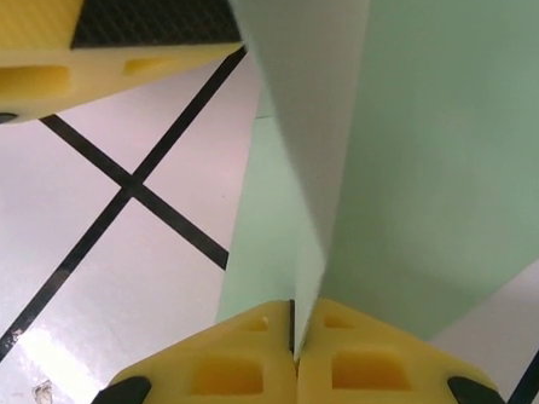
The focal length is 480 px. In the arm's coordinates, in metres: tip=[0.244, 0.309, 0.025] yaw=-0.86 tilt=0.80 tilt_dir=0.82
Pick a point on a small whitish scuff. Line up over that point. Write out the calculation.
Small whitish scuff: pixel (41, 392)
Spot straight below the gripper: (305, 327)
Offset right in the image ≈ -0.061 m
Offset up in the image ≈ -0.015 m
Image right, in the arm's axes = (cos(yaw), sin(yaw)) = (cos(-0.86), sin(-0.86)) = (0.652, -0.758)
Image up, in the arm's axes = (-sin(yaw), cos(yaw)) = (0.758, 0.652)
Move = offset right × image right + offset up × image up = -0.061 × (0.652, -0.758) + (-0.015) × (0.758, 0.652) = (-0.051, 0.036) m
New position = tip + move = (0.244, 0.309) + (-0.051, 0.036) = (0.193, 0.345) m
Distance to move = √((-0.051)² + 0.036²) = 0.062 m
Lined up before moving (within 0.02 m)? 0.062 ≥ 0.02, so no
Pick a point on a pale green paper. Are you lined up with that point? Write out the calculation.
Pale green paper: pixel (514, 99)
Spot straight below the gripper: (305, 327)
Offset right in the image ≈ 0.052 m
Offset up in the image ≈ 0.050 m
Image right, in the arm's axes = (cos(yaw), sin(yaw)) = (cos(-0.86), sin(-0.86)) = (0.652, -0.758)
Image up, in the arm's axes = (-sin(yaw), cos(yaw)) = (0.758, 0.652)
Move = offset right × image right + offset up × image up = 0.052 × (0.652, -0.758) + 0.050 × (0.758, 0.652) = (0.072, -0.007) m
New position = tip + move = (0.244, 0.309) + (0.072, -0.007) = (0.316, 0.302) m
Distance to move = √(0.072² + (-0.007)²) = 0.072 m
Lined up (within 0.02 m)? 0.072 ≥ 0.02, so no
